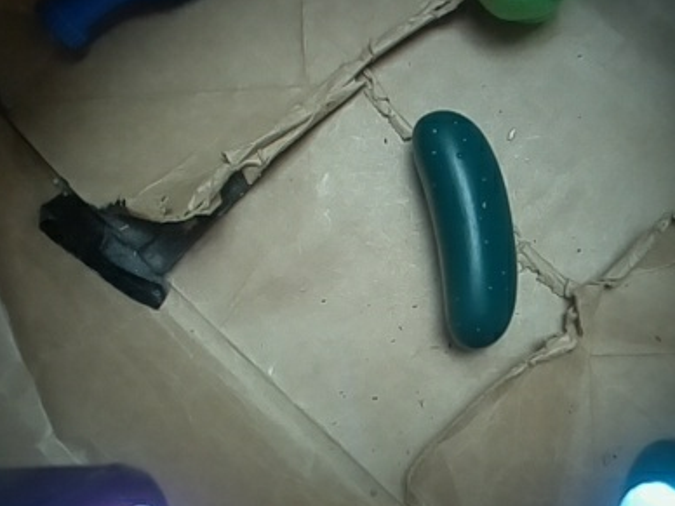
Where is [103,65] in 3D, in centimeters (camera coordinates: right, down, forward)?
(-7.9, -6.4, 19.9)

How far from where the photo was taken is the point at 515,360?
17.9cm

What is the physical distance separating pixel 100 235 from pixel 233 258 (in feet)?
0.136

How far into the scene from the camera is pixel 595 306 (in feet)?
0.577

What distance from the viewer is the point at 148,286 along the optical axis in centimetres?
18.4

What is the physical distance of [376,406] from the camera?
0.592 ft

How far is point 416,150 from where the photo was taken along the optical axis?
6.89 inches

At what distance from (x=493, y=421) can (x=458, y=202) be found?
68 mm

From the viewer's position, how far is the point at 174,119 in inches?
7.56

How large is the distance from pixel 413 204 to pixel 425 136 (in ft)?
0.080

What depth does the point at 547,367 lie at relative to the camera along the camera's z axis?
0.571ft

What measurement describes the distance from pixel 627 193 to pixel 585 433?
3.10 inches

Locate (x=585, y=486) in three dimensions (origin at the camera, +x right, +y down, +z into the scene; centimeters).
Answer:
(7.8, 7.3, 16.9)

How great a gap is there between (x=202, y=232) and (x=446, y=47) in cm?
10.0

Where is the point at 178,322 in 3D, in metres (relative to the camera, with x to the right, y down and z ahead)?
(-0.051, 0.022, 0.186)

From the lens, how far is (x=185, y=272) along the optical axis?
0.618 feet

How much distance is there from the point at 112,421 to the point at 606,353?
0.158 meters

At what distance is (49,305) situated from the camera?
0.185 m
